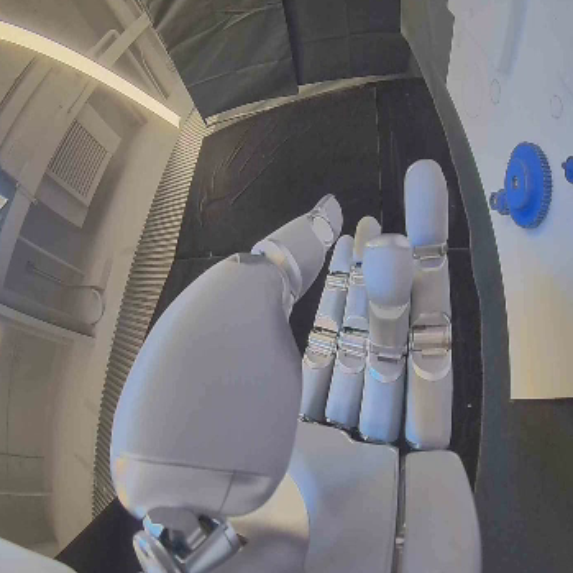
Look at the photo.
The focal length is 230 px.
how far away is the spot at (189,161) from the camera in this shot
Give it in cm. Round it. 129 cm
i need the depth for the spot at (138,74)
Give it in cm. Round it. 172 cm
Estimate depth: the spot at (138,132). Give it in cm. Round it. 169 cm
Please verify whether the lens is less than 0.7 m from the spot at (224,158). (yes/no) No
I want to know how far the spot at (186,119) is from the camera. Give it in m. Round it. 1.56 m
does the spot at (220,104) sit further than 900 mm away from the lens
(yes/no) Yes
